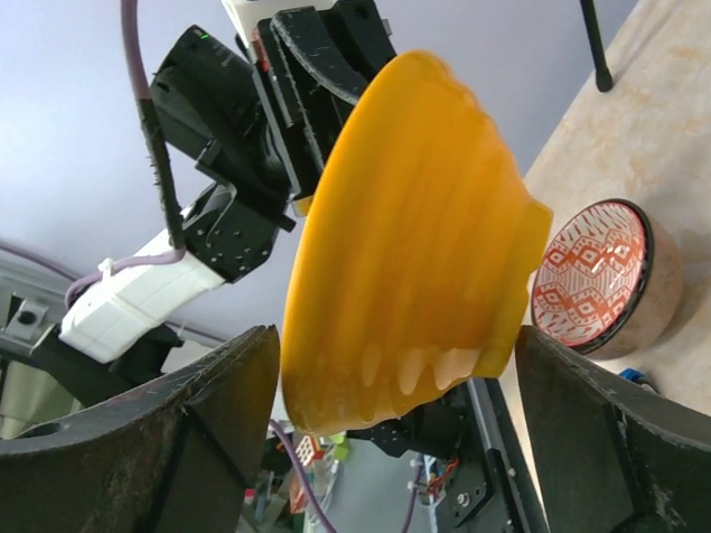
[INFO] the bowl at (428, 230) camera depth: 121 mm
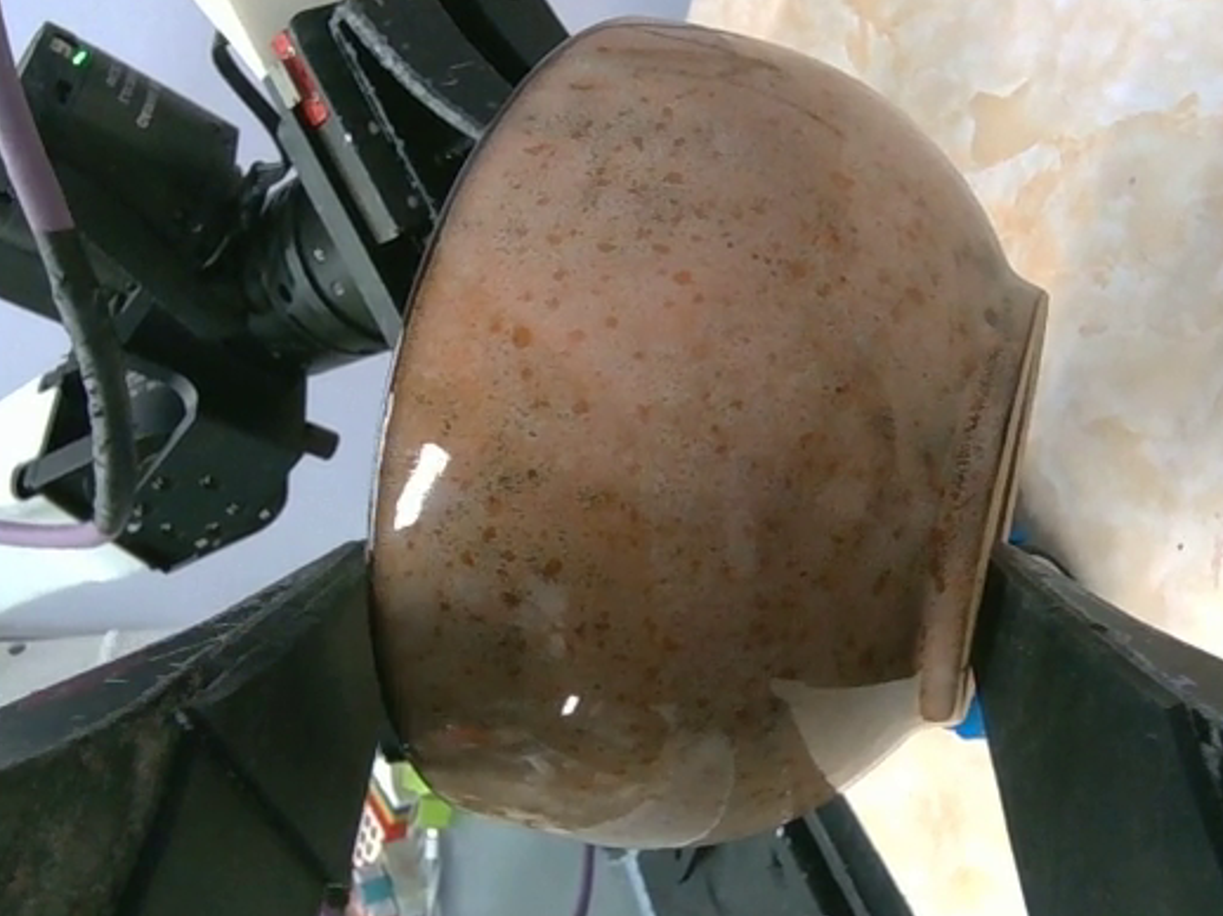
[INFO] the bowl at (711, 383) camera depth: 111 mm
